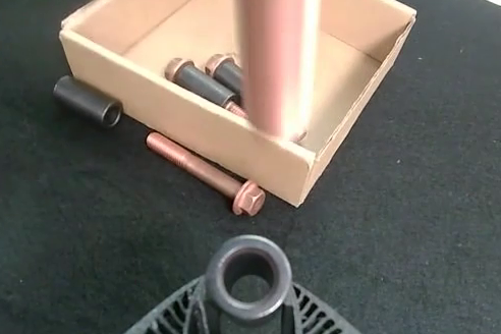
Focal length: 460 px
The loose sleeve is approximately 16 mm in width.
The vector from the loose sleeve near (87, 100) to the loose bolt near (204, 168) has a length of 76 mm.
